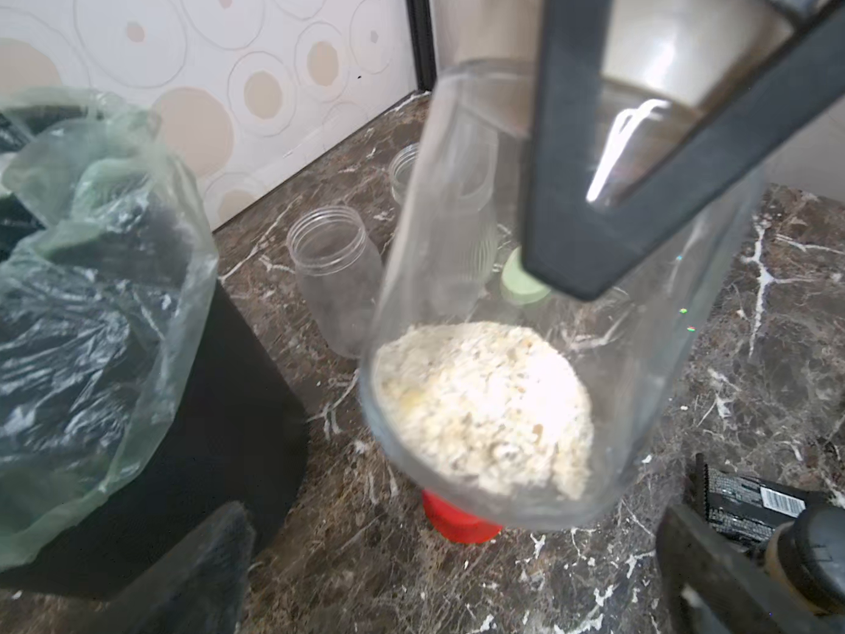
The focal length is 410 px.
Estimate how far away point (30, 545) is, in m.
0.155
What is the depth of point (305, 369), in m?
0.402
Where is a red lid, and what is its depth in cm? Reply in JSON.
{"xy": [464, 529], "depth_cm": 28.2}
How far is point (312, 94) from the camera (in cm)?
64.2
